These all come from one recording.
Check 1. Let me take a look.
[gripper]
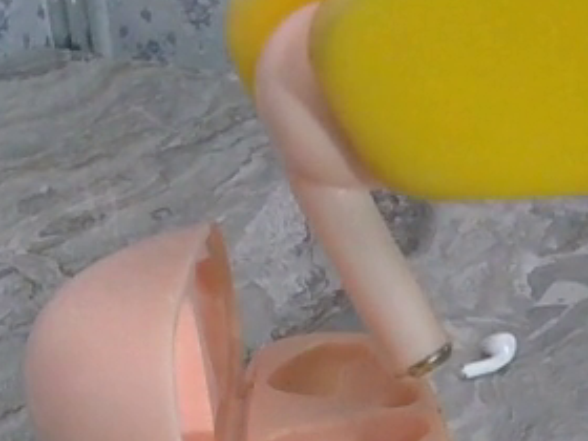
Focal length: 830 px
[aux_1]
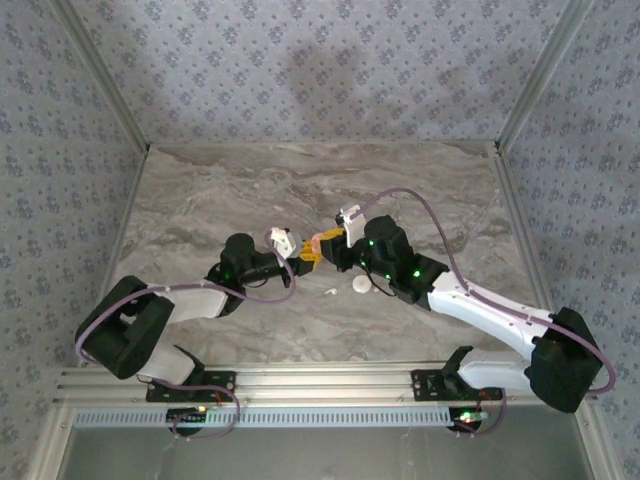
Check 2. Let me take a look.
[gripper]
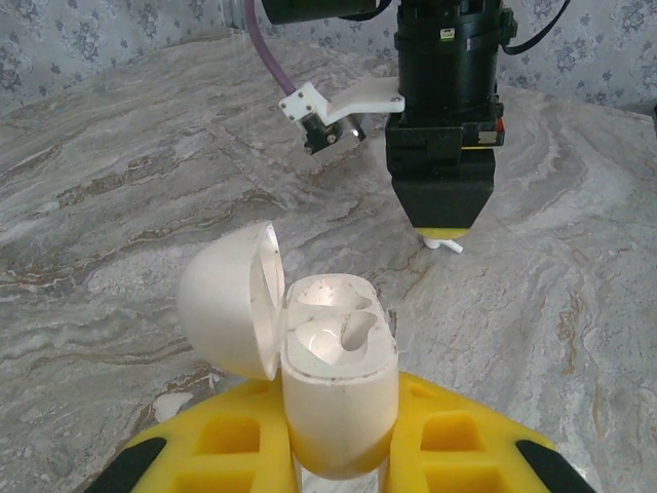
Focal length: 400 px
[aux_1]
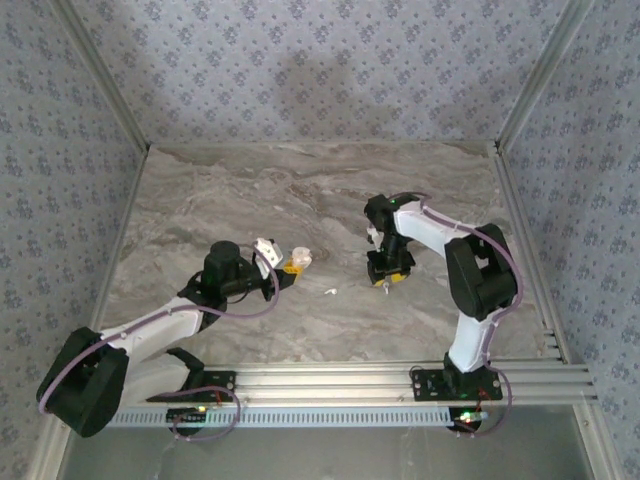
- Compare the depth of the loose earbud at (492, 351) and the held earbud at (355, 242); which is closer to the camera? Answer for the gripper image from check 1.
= held earbud
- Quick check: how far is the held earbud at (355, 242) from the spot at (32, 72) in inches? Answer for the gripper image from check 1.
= 27.2
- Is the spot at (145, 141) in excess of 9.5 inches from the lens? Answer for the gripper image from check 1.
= Yes
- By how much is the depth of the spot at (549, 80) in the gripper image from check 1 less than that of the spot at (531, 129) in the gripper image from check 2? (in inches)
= 17.1
